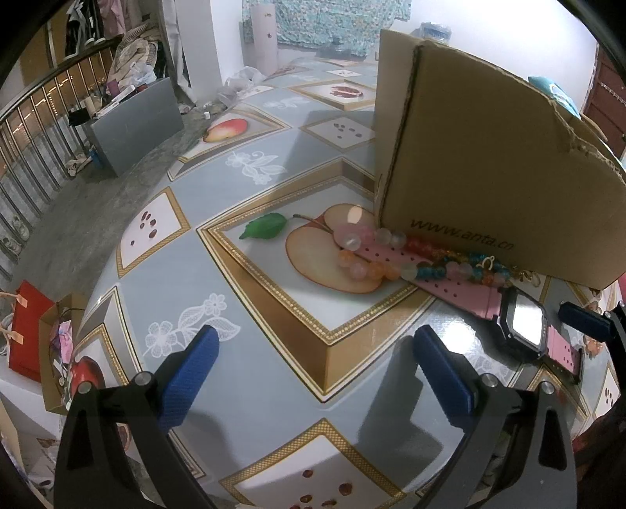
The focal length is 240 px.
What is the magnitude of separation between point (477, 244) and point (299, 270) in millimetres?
109

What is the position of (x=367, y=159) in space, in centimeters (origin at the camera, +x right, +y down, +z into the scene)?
(4.6, -9.0, 18.9)

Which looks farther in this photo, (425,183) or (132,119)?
(132,119)

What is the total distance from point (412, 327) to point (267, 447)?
0.305ft

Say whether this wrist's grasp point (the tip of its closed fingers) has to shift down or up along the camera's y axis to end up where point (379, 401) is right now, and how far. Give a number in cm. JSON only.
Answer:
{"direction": "down", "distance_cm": 2.9}

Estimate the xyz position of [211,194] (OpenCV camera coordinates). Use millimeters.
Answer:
(-77, -53, 167)

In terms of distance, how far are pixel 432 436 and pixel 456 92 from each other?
14.7 cm

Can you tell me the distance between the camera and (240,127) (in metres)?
0.22

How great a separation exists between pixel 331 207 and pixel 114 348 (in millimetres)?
171

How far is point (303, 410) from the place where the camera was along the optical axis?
95 mm

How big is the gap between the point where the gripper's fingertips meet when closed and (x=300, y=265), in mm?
35

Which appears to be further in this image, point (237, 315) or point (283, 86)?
point (283, 86)

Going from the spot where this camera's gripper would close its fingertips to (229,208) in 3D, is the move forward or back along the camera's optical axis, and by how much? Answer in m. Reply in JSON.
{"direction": "forward", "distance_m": 0.029}

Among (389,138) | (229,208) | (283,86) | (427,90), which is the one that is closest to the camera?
(427,90)

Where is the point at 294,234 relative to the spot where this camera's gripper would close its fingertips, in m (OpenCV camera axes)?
(-0.011, -0.053, 0.016)

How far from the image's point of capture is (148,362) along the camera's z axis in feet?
0.33

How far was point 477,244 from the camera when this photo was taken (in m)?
0.12

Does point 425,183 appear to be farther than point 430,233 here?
No

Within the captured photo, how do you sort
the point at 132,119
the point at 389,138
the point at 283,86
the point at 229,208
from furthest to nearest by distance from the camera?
the point at 132,119 > the point at 283,86 > the point at 229,208 > the point at 389,138

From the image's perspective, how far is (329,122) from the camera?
0.23m

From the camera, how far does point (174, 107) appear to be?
1.04 metres

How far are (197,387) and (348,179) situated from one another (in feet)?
0.54

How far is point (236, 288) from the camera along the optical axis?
0.417 ft

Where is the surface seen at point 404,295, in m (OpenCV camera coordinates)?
(0.050, 0.017, 0.124)

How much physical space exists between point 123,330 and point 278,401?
10.4 centimetres

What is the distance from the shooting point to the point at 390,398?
9.6 cm

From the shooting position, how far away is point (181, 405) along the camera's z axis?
65 mm
